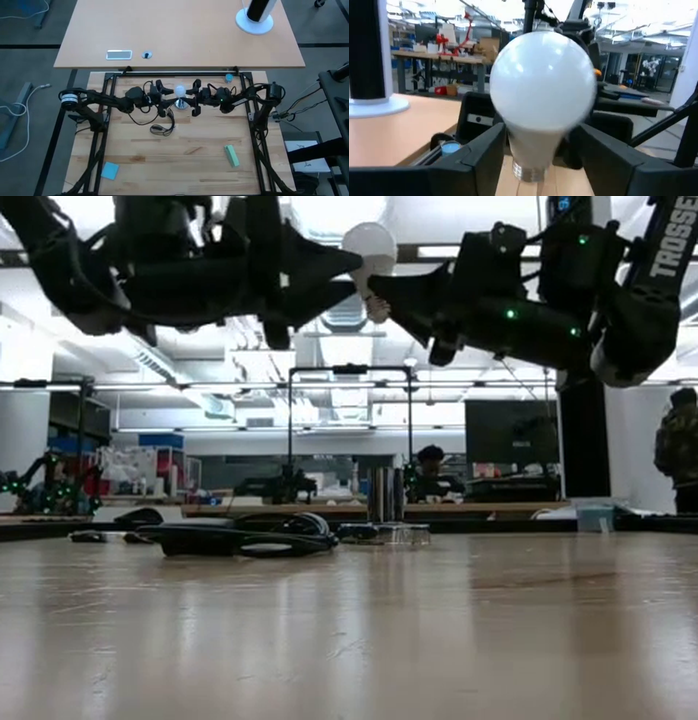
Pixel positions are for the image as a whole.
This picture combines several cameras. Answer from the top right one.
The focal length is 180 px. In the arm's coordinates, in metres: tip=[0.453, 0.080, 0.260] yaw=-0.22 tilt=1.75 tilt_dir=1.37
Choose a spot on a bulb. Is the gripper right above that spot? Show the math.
Bulb: at (539, 86)
Going straight down, the gripper lands at: (536, 170)
Gap right in the picture ≈ -0.007 m
Gap up in the picture ≈ -0.024 m (measured in the arm's xy plane; from this camera angle, the point appears above the landing spot)
Picture right, in the arm's axes = (cos(yaw), sin(yaw)) = (cos(-0.22), sin(-0.22)) = (0.976, -0.218)
Picture up, in the arm's axes = (-sin(yaw), cos(yaw)) = (0.218, 0.976)
Move = gap right * picture right + gap up * picture up = -0.007 * (0.976, -0.218) + (-0.024) * (0.218, 0.976) = (-0.012, -0.022) m
Goal = tip + move = (0.453, 0.080) + (-0.012, -0.022) = (0.441, 0.058) m
Length of the move = sqrt((-0.012)^2 + (-0.022)^2) = 0.025 m
Lined up (within 0.02 m)? 0.025 >= 0.02, so no
